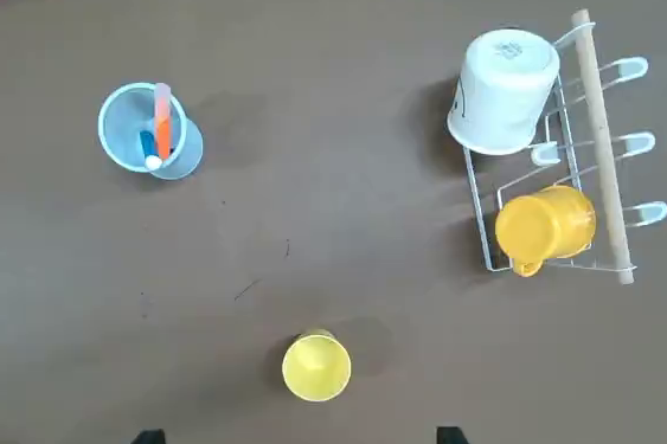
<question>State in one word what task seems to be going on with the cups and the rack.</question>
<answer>Tidying</answer>
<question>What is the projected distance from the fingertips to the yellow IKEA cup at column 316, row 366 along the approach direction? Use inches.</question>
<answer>~16.5 inches</answer>
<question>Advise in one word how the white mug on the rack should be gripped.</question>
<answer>Gently</answer>
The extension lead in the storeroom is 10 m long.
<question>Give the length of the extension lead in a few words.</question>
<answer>10 m</answer>
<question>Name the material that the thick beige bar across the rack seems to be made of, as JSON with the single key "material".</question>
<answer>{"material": "wood"}</answer>
